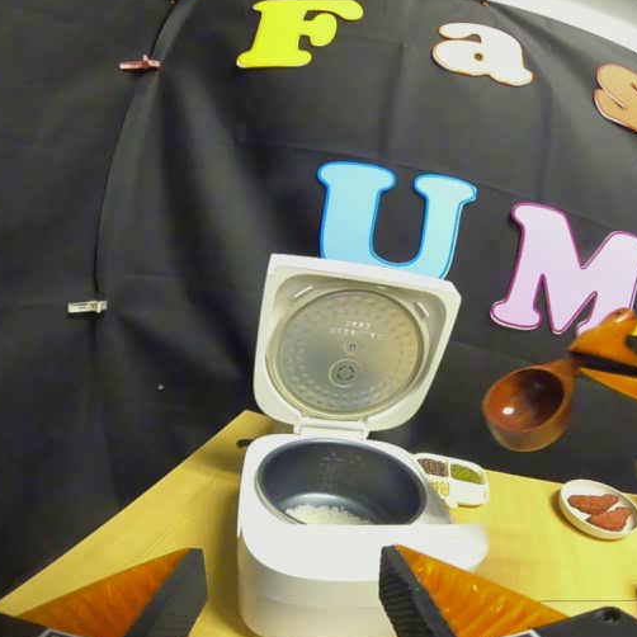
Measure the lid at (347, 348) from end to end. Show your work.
Actual size ~ 23.8 cm
Edge pixels: (258, 336), (438, 361)
Apparent size = sqrt((438 - 258)**2 + (361 - 336)**2) = 182 px
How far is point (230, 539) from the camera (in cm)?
50.9
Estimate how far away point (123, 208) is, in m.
0.84
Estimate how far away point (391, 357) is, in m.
0.51
